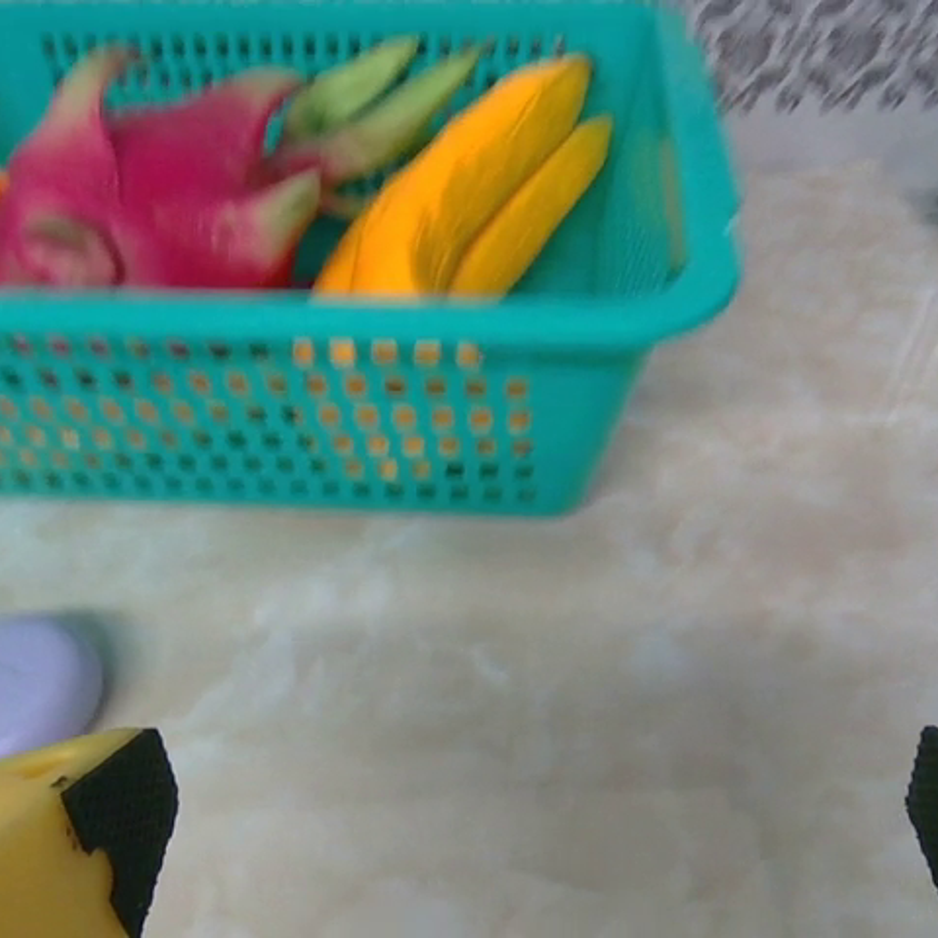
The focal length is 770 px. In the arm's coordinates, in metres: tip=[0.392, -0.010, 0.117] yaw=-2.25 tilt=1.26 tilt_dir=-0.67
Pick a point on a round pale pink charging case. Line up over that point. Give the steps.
Round pale pink charging case: pixel (14, 688)
Where the gripper would land: below the picture
Offset right in the picture ≈ -0.142 m
Offset up in the picture ≈ 0.064 m
Picture right, in the arm's axes = (cos(yaw), sin(yaw)) = (cos(-2.25), sin(-2.25)) = (-0.628, -0.778)
Picture up, in the arm's axes = (-sin(yaw), cos(yaw)) = (0.778, -0.628)
Move = offset right * picture right + offset up * picture up = -0.142 * (-0.628, -0.778) + 0.064 * (0.778, -0.628) = (0.139, 0.070) m
Goal = tip + move = (0.392, -0.010) + (0.139, 0.070) = (0.531, 0.060) m
Length of the move = sqrt(0.139^2 + 0.070^2) = 0.156 m
Lined up already (within 0.02 m)? 0.156 >= 0.02, so no
